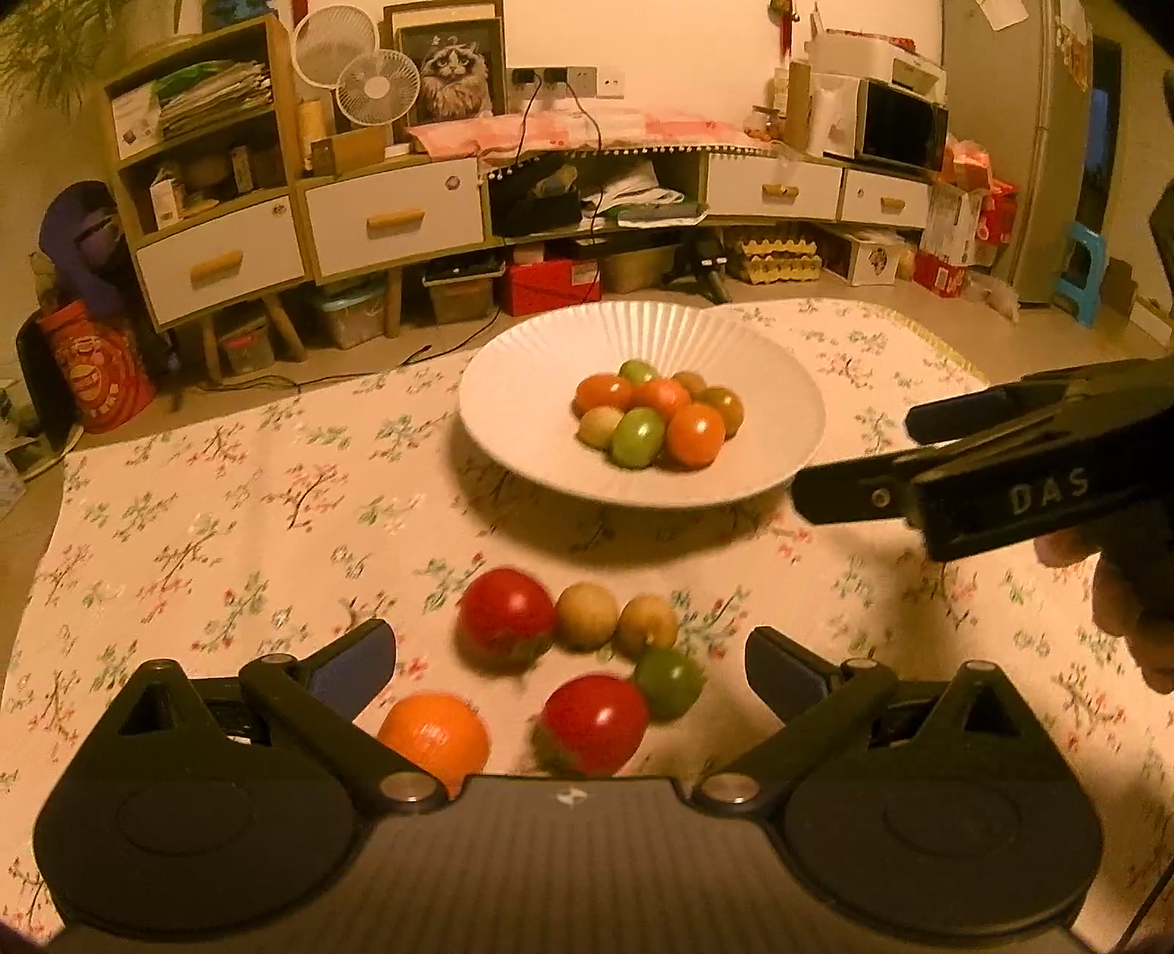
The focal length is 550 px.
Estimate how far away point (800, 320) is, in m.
0.45
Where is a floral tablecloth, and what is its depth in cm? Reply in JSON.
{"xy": [221, 512], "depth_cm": 28.7}
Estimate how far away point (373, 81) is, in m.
0.86
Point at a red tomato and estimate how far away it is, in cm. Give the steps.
Position in the image: (508, 614)
Edges: (463, 593), (548, 649)
Size in pixels = √((548 − 463)² + (649 − 593)²) = 102 px
True size ≈ 4.1 cm
Depth = focal length × true size ÷ size in pixels = 550 × 4.1 ÷ 102 = 22.1 cm
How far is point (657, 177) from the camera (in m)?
1.19
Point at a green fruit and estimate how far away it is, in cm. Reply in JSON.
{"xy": [669, 681], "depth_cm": 19.4}
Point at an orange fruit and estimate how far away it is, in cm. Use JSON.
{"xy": [434, 736], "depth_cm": 16.5}
